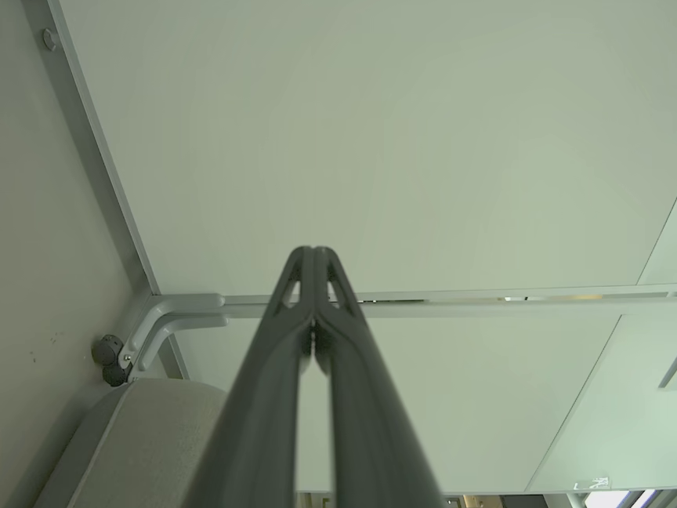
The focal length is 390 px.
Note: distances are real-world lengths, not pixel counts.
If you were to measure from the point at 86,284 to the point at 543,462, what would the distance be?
4.985 ft

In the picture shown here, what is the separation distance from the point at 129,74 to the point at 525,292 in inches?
37.14

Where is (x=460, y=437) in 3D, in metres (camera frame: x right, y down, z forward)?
(0.386, 0.583, 1.281)

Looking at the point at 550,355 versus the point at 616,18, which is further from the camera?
the point at 550,355

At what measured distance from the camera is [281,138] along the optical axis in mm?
702

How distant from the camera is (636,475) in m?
1.445

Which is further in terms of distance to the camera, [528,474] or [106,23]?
[528,474]

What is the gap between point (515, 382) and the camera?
3.705 ft

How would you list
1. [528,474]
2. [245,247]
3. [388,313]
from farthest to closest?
1. [528,474]
2. [388,313]
3. [245,247]

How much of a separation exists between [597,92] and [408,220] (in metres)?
0.384

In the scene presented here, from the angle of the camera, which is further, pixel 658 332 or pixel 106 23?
pixel 658 332

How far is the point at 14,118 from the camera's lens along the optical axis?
0.557 metres

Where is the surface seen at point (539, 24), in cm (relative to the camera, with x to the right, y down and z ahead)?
(31.1, -35.5, 60.0)

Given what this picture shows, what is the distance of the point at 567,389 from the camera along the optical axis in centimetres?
115.1

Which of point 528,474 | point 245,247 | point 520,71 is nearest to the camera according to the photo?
point 520,71

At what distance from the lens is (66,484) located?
1.827 feet

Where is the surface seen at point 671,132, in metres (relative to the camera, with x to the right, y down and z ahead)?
(0.587, -0.216, 0.704)

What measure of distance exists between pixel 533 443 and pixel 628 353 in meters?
0.448

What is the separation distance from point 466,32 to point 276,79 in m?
0.313

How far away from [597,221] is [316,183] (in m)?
0.572

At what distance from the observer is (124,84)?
630mm

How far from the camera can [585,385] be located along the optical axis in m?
1.141

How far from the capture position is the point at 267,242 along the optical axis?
2.754 ft
